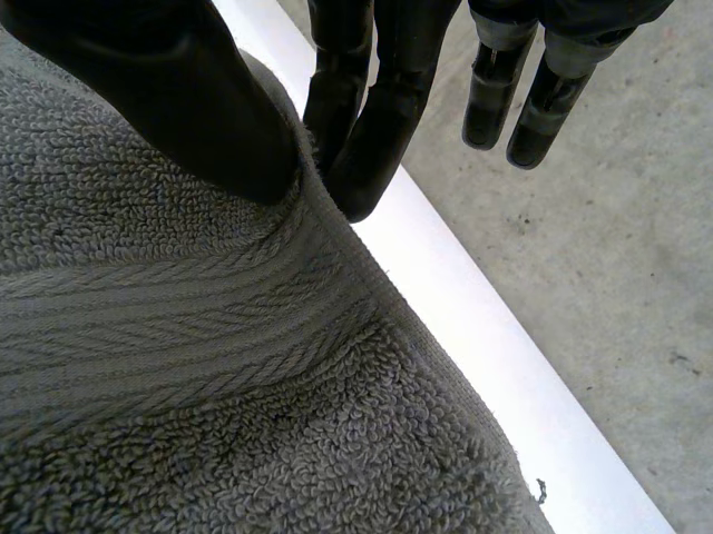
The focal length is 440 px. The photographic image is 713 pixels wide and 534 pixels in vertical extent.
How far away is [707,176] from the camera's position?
41.3 cm

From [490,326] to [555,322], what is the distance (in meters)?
0.108

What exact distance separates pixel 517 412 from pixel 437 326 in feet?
0.317

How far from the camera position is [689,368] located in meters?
0.424

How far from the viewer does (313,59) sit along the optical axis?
0.614 metres

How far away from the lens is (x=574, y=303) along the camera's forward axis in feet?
1.571

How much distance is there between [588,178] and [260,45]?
38.4 cm

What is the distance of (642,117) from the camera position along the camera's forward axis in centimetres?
44.0

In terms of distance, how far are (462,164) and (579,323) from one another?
22.9cm

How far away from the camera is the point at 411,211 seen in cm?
48.2

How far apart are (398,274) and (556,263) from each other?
23.4 cm

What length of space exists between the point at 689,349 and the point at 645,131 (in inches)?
8.69

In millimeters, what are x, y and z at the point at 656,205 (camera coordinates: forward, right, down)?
(436, 305, -58)

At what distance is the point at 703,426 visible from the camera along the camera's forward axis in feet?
1.375

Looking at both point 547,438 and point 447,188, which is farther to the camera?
point 447,188

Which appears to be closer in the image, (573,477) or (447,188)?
(573,477)

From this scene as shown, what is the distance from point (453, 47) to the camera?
1.792ft

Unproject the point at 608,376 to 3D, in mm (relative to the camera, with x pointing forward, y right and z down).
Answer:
(462, 272, 120)

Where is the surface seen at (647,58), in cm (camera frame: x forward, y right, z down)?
(43.7, 29.7, -20.6)

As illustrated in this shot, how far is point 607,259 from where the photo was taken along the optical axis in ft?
1.511
